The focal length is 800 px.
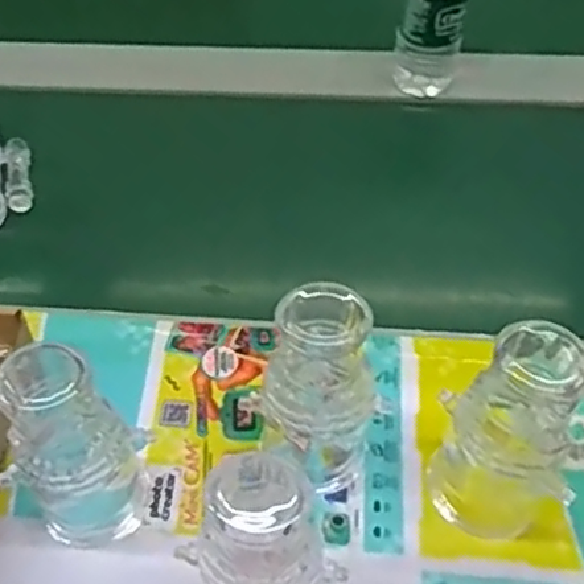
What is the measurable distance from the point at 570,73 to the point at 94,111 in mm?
508

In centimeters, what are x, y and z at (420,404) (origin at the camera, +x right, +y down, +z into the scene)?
(10.0, 8.8, 63.3)

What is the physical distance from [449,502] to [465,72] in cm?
48.7

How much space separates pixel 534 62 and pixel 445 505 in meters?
0.529

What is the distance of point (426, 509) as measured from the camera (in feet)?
1.898

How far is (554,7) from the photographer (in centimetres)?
121.9

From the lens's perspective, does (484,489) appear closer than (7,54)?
Yes

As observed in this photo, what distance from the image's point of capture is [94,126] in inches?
32.56

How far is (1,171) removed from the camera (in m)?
0.756

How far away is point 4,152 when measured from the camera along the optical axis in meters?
0.767

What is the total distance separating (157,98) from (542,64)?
1.367 ft

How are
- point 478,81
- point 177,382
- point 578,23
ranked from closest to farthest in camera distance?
point 177,382, point 478,81, point 578,23

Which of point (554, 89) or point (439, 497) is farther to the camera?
point (554, 89)

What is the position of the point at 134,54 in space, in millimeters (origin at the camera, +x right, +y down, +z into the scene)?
(-187, -280, 942)

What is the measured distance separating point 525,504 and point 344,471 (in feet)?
0.414

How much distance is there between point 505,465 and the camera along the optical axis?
501 mm

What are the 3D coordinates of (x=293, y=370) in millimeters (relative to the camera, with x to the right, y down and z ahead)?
(1, 49, 498)

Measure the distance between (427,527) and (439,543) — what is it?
0.014 m

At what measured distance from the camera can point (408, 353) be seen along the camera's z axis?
0.658 m

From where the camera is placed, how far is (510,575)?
55.2 centimetres

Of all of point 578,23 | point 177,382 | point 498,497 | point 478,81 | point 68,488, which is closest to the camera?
point 68,488

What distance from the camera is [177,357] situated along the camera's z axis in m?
0.649
